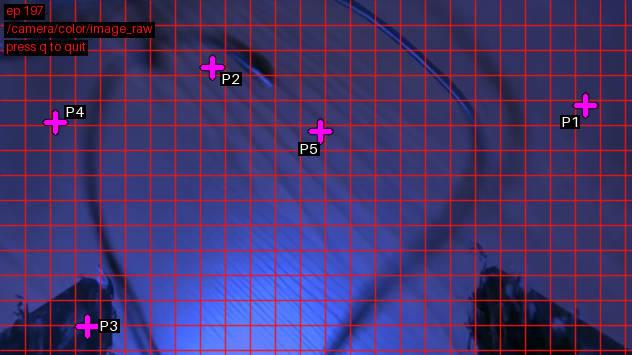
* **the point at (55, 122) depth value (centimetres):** 38.7
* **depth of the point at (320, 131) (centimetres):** 29.9
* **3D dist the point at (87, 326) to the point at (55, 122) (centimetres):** 35.8
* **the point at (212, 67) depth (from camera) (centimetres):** 33.5
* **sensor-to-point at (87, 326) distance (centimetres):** 8.7
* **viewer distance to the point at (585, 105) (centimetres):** 25.0
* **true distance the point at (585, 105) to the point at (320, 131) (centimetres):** 14.2
